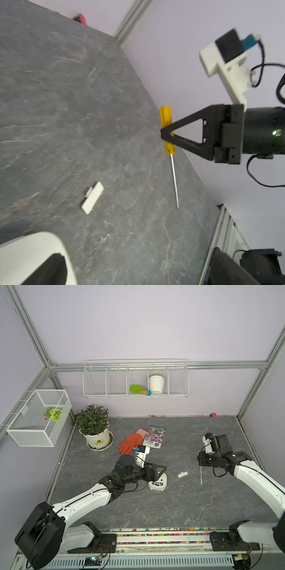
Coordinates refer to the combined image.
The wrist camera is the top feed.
Operator: how far in front of the tool tip is the screwdriver @ (165, 119), along the approach
Use m. Just the number.
Robot: 0.178
Operator: Exercise: find the lateral displacement from the fingertips to the screwdriver @ (165, 119). Use m. Just the number. Count right as positive.
Robot: +0.039
Operator: How far above or below the gripper's pointing line is the screwdriver @ (165, 119) in the wrist camera image (m)? Just the number. Count down as positive.
Robot: -0.021
